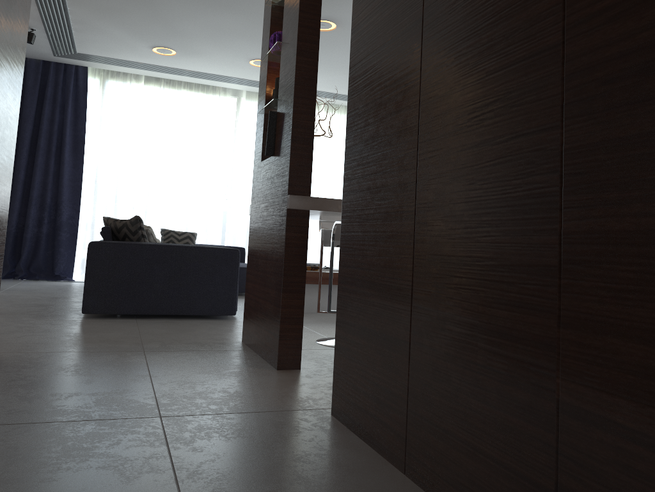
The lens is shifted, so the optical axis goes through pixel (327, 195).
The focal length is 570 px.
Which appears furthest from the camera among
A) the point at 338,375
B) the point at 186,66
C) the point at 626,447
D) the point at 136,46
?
the point at 186,66

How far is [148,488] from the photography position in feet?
3.98

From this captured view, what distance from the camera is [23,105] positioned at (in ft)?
21.4

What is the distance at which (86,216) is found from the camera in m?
6.81

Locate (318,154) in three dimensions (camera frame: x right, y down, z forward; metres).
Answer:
(-0.12, -0.57, 7.81)

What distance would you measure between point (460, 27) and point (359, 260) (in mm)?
748

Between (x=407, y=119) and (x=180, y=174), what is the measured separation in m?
6.05

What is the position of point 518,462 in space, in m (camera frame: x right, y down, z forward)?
(0.34, 0.47, 1.00)

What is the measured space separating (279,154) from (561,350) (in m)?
1.94

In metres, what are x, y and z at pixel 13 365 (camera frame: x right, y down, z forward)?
(-1.26, 0.68, 2.26)

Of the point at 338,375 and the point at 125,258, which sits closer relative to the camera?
the point at 338,375

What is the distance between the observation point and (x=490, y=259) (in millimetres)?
1123

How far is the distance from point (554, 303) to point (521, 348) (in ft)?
0.38

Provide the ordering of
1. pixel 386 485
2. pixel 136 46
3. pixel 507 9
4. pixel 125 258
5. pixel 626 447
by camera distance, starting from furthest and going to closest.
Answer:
pixel 136 46 > pixel 125 258 > pixel 386 485 > pixel 507 9 > pixel 626 447

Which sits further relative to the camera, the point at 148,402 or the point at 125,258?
the point at 125,258

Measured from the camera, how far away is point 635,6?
0.85 m

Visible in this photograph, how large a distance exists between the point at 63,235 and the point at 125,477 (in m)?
5.95

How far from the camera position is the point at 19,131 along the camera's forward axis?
6.54 m

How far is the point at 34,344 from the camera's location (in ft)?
8.92

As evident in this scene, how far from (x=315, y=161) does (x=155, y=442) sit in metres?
6.43

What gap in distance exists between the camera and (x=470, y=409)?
45.0 inches

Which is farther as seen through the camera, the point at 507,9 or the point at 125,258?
the point at 125,258

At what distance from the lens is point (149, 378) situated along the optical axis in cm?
217
